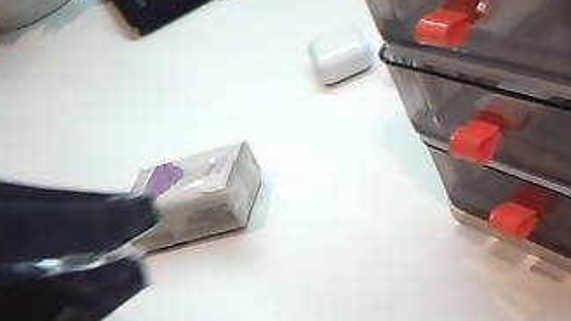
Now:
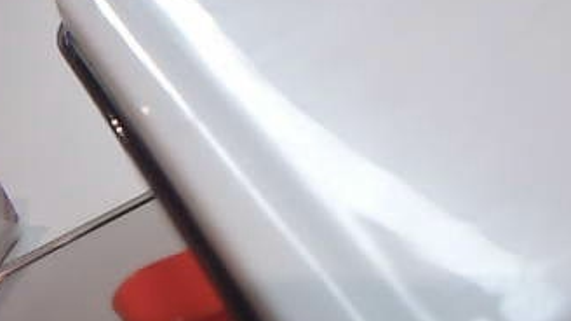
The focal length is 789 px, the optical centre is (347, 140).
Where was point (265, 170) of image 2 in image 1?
out of view
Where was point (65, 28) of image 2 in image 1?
out of view
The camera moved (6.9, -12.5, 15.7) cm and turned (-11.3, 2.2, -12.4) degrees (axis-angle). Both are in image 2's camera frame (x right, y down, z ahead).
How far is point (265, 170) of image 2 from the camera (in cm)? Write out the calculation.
Match in image 1: out of view, so can't triangulate
Estimated depth: about 10.3 cm
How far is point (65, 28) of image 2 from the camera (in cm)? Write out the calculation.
Match in image 1: out of view, so can't triangulate
Estimated depth: about 14.4 cm
